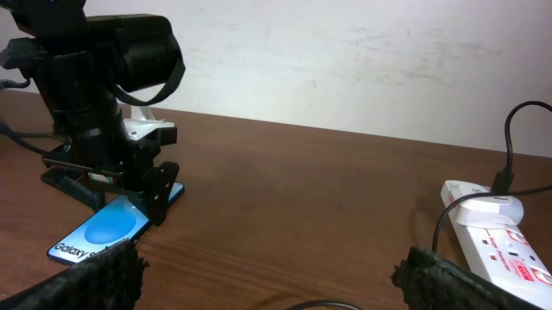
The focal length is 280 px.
Q: lateral offset of the phone located at (103,231) from the gripper fingers, in centimetres?
A: left by 19.8
Q: Is the gripper going to be short of the phone located at (103,231) even after moving 8 centimetres in the direction it points? Return a boolean.
A: true
Q: Would moving the gripper 7.2 centimetres in its pointing direction leave it still before the socket located at (501,237)? Return a boolean.
A: true
Q: Should the end effector go left or right so it's aligned with the socket located at (501,237)?
A: right
